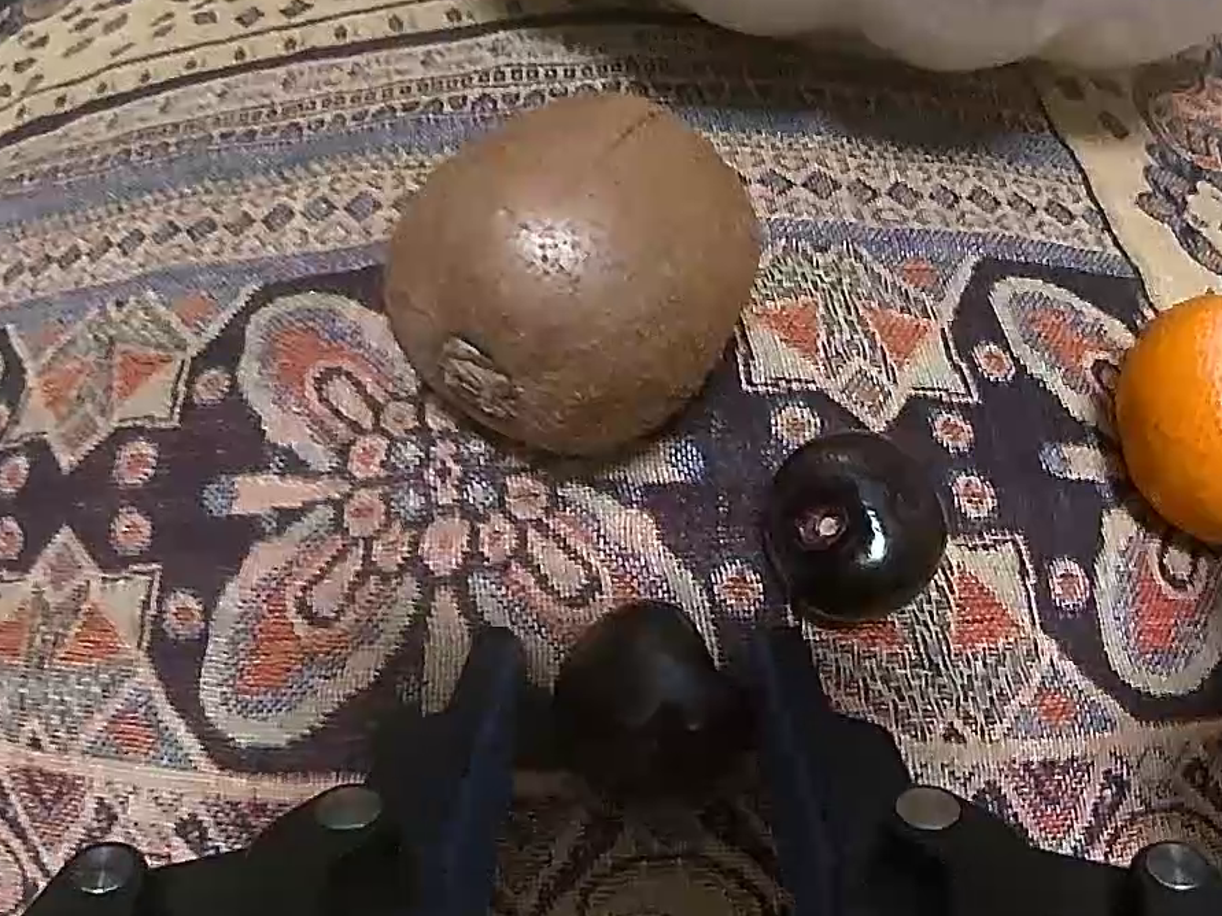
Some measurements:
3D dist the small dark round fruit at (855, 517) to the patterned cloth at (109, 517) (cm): 13.2
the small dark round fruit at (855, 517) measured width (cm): 2.7
